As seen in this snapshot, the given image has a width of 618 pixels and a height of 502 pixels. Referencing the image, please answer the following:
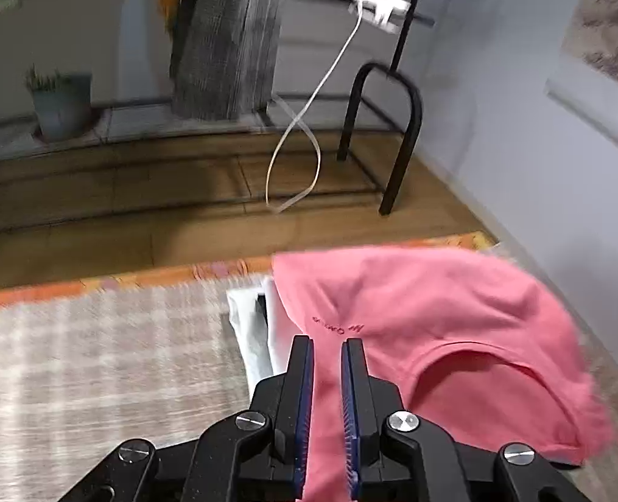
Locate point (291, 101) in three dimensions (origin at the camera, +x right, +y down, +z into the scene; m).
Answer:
(-0.049, -0.390, 0.928)

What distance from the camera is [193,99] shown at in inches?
21.38

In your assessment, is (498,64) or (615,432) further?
(498,64)

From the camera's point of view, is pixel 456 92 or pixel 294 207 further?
pixel 456 92

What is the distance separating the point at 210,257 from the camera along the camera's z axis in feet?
2.565

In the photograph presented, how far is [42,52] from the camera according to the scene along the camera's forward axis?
0.774 m

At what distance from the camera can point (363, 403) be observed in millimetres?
87

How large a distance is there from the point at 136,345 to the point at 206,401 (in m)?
0.075

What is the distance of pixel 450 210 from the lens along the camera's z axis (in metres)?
1.098

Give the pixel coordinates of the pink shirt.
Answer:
[446, 319]

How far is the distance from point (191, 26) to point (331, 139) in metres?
0.826

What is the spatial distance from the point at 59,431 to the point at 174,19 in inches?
25.31

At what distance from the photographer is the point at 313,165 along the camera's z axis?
1.105 m

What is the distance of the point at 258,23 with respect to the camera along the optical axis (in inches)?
20.48

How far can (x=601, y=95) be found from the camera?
0.624 m

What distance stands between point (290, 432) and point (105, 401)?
0.716 ft

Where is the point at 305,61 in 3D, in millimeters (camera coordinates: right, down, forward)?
(-15, -625, 1129)
